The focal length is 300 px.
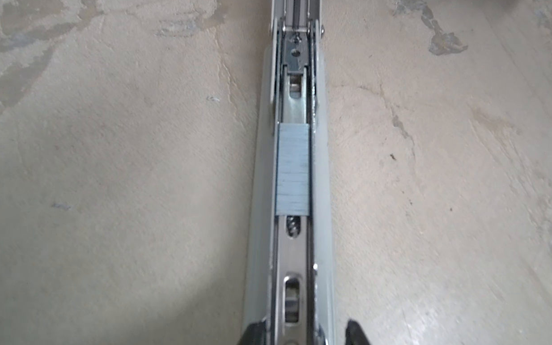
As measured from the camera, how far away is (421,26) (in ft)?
0.664

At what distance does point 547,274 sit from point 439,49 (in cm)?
14.3

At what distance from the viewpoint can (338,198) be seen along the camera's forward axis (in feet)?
0.482

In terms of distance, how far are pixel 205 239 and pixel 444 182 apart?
128 millimetres

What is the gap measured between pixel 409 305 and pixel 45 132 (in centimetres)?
17.7

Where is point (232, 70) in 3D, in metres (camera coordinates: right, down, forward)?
(-0.023, -0.052, 0.165)

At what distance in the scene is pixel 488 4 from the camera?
0.736ft

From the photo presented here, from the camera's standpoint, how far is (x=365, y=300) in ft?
0.432

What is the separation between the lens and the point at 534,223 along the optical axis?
15.7 cm

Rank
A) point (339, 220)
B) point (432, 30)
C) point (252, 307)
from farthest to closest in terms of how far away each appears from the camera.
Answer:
point (432, 30), point (339, 220), point (252, 307)

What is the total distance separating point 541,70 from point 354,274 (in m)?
0.212

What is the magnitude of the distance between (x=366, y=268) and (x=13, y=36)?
0.196 meters

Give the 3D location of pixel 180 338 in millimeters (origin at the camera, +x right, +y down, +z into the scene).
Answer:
(-35, 59, 118)

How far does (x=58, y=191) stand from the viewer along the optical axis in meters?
0.132

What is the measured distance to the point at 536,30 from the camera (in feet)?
0.729

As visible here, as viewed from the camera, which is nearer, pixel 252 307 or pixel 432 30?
pixel 252 307

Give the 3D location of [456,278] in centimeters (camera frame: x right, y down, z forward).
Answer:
(8.9, 4.9, 14.0)

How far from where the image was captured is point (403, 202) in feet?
0.496

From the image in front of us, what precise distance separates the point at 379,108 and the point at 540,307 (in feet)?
0.415

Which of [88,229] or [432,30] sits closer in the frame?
[88,229]

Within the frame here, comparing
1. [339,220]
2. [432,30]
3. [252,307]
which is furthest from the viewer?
[432,30]

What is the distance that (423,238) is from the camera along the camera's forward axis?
145 millimetres
